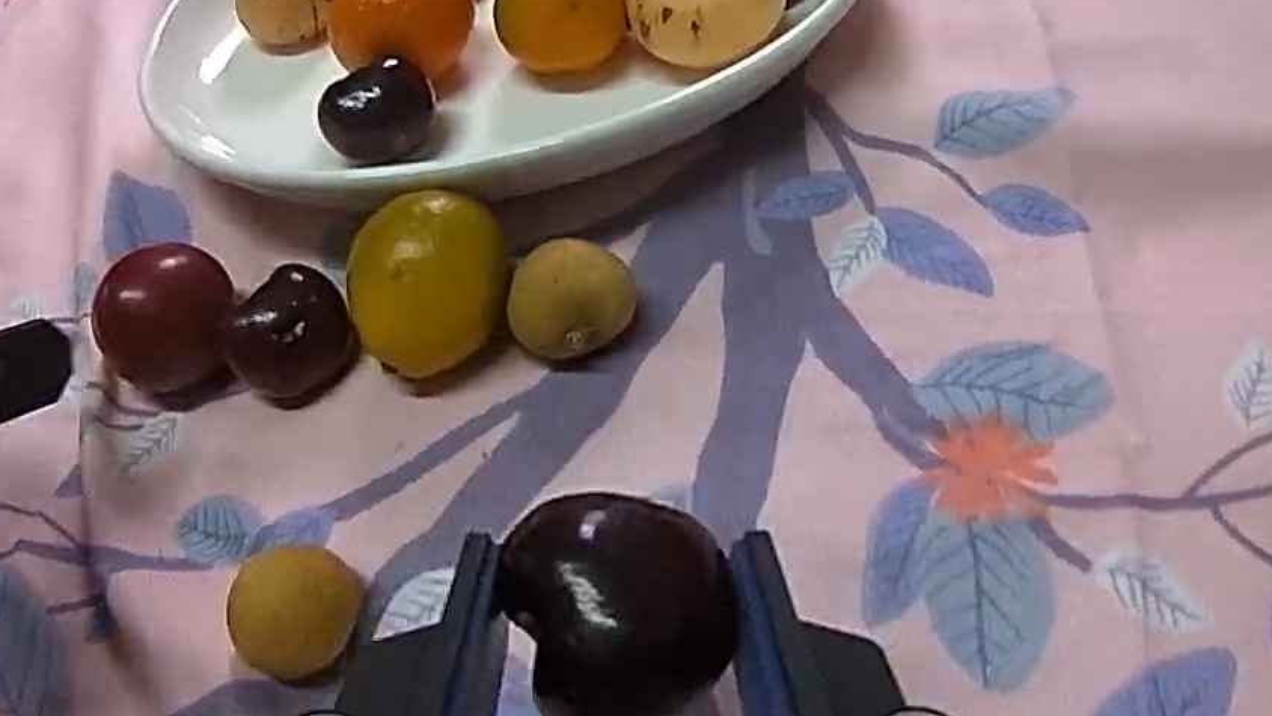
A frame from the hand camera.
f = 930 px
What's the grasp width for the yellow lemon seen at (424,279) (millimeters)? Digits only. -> 36
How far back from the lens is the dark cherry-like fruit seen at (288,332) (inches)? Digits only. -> 8.2
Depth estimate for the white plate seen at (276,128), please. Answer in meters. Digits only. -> 0.285
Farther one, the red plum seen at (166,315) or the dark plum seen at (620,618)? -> red plum
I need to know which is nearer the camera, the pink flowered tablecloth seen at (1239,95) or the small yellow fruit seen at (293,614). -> small yellow fruit
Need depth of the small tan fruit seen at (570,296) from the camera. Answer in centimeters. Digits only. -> 20.0
